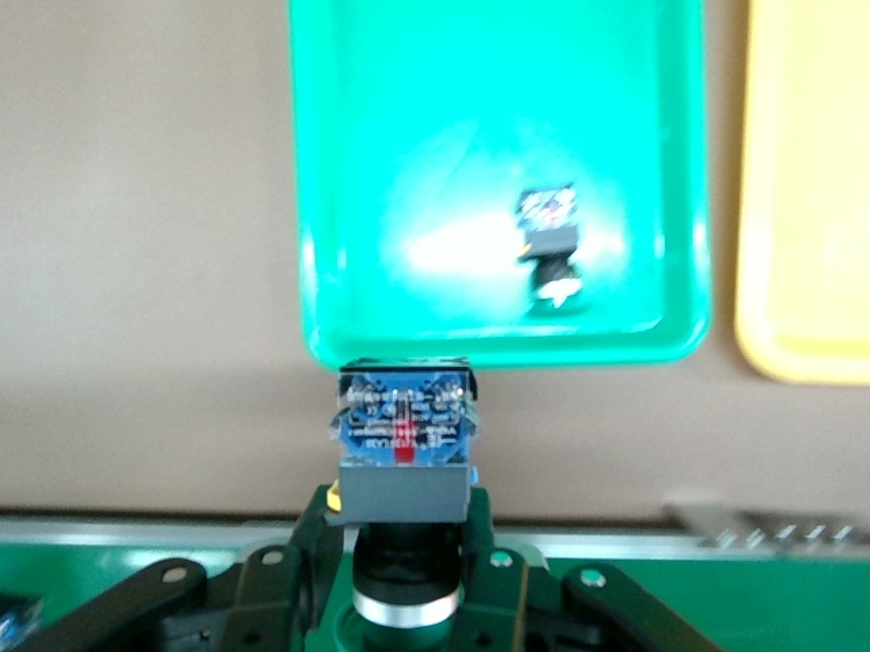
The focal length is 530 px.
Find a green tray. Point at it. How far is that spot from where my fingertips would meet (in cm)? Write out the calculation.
Where the fingertips would meet: at (403, 519), depth ≈ 16.4 cm
Green tray: at (445, 107), depth ≈ 34.6 cm
Ahead = object depth − fingertip depth = 34.6 − 16.4 = 18.2 cm
Right of the fingertips ≈ 1.5 cm
Down from the fingertips ≈ -20.5 cm
Straight-line distance = √(ahead² + right² + down²) = √(18.2² + 1.5² + (-20.5)²) = 27.5 cm
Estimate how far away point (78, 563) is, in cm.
30.3
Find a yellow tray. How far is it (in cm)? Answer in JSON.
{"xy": [805, 220], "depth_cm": 32.8}
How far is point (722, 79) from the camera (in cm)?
32.8
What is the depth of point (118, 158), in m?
0.365
